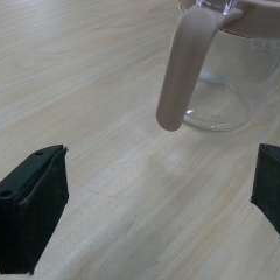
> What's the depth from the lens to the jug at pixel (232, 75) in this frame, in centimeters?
15.3 centimeters
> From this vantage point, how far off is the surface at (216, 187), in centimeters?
15.8 centimeters
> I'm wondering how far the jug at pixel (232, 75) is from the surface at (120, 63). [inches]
4.5 inches
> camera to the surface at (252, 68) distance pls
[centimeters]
14.8 centimeters
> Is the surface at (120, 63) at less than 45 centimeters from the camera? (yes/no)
yes
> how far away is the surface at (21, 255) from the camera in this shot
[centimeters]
6.5 centimeters
